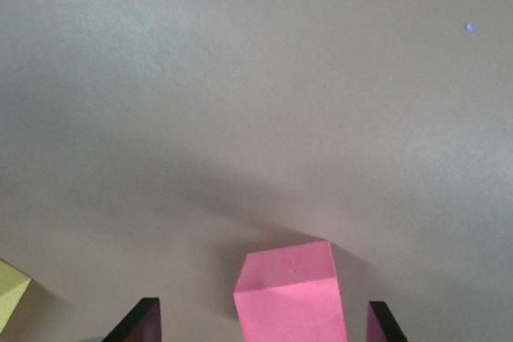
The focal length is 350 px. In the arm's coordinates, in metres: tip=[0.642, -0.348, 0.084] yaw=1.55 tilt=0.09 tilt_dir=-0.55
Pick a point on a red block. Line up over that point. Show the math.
Red block: at (293, 313)
Where the gripper would land: (271, 284)
Offset right in the picture ≈ 0.012 m
Offset up in the picture ≈ -0.015 m
Picture right, in the arm's axes = (cos(yaw), sin(yaw)) = (cos(1.55), sin(1.55)) = (0.021, 1.000)
Picture up, in the arm's axes = (-sin(yaw), cos(yaw)) = (-1.000, 0.021)
Move = offset right × picture right + offset up × picture up = 0.012 × (0.021, 1.000) + (-0.015) × (-1.000, 0.021) = (0.015, 0.012) m
New position = tip + move = (0.642, -0.348) + (0.015, 0.012) = (0.657, -0.336) m
Length of the move = √(0.015² + 0.012²) = 0.019 m
Already lined up (within 0.02 m)? 0.019 < 0.02, so yes
